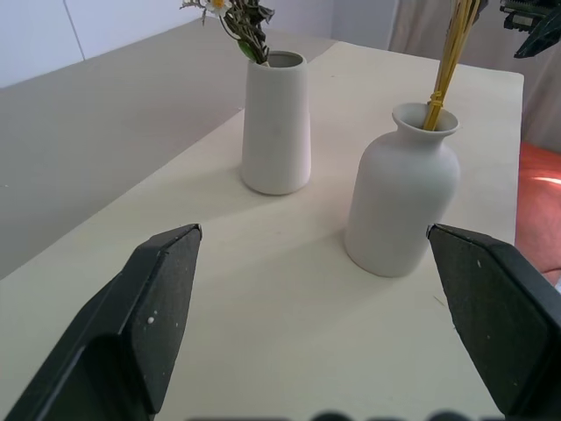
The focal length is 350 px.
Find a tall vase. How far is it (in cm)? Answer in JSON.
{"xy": [276, 123], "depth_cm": 33.6}
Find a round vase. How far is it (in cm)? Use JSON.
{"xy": [402, 202], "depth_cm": 26.0}
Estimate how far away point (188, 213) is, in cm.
36.7
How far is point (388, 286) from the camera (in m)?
0.300
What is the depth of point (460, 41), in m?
0.196
